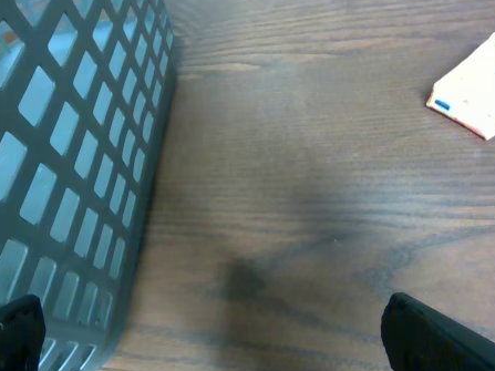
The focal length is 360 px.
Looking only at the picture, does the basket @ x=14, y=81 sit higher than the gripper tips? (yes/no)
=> yes
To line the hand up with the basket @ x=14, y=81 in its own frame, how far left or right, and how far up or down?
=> left 0.075 meters, up 0.048 meters
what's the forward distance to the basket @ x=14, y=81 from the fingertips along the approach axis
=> 0.070 meters
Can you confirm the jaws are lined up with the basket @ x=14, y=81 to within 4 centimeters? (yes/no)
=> no
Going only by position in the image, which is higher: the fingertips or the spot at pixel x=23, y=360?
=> the fingertips
